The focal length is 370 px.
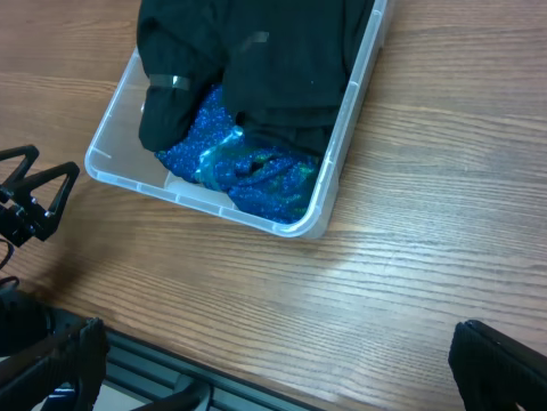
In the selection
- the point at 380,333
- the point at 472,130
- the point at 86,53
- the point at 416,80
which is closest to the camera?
the point at 380,333

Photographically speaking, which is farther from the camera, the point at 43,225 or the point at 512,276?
the point at 43,225

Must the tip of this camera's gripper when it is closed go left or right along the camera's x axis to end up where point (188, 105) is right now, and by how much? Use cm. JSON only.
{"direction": "left", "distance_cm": 9.4}

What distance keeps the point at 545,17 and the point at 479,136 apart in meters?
0.172

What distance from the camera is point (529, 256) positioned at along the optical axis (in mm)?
376

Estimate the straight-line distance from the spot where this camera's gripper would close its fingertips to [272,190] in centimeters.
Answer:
28.5

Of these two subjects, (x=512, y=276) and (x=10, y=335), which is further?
(x=10, y=335)

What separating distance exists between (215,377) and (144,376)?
100 mm

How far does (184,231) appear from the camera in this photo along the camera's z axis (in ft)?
1.670

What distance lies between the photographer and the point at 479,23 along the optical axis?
461mm

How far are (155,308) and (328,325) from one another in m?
0.230

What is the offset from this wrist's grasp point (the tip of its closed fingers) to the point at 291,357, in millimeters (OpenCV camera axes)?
(19, 139, 325)

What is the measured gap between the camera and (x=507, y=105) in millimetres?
423

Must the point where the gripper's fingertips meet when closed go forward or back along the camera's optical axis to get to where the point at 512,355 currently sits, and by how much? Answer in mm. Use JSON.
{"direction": "back", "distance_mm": 23}

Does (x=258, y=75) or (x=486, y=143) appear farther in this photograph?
(x=486, y=143)

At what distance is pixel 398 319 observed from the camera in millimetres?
397

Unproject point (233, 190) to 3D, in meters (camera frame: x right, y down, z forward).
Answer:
(-0.041, -0.016, 0.381)

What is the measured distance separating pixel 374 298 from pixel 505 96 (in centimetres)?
28.1

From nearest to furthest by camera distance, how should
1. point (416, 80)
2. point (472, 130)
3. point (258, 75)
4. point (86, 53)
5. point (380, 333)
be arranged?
1. point (258, 75)
2. point (380, 333)
3. point (472, 130)
4. point (416, 80)
5. point (86, 53)

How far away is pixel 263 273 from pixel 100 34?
545mm

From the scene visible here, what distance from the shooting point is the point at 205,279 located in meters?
0.479

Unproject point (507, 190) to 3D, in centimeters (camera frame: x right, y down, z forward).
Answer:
(25.7, -1.7, 39.9)

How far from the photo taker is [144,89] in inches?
18.08

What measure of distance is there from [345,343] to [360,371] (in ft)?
0.105

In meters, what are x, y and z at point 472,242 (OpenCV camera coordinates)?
(0.215, 0.040, 0.396)

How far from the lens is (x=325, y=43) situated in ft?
1.251

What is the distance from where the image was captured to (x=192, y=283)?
48.4 centimetres
